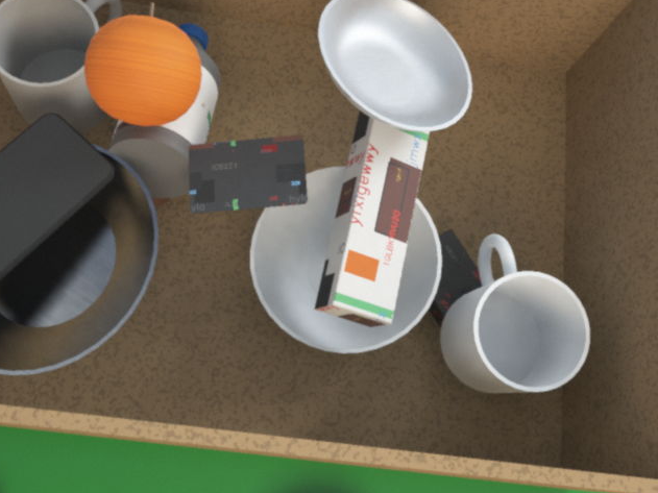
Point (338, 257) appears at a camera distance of 54.5 cm.
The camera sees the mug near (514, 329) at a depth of 63.1 cm.
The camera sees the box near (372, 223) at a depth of 55.2 cm.
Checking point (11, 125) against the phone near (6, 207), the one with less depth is the phone near (6, 207).
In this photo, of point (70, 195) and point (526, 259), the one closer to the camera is point (70, 195).
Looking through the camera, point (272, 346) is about 62.6 cm away.
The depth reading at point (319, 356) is 63.0 cm.
